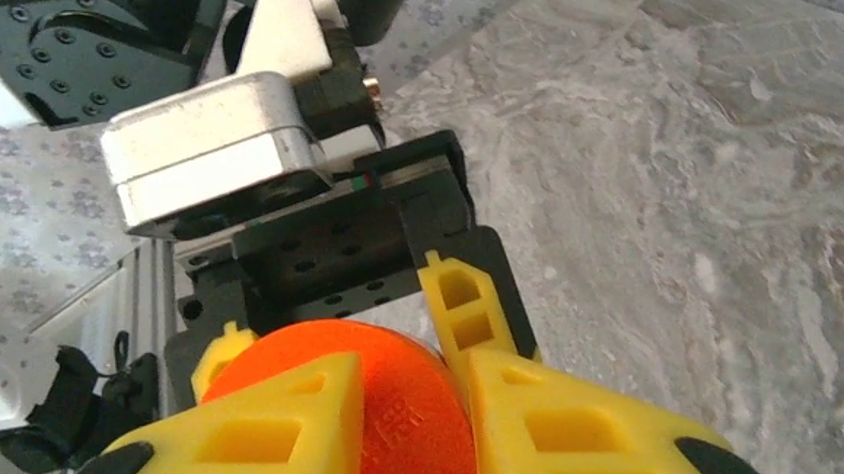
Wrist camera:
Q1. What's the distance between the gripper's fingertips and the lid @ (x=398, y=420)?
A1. 0.3 inches

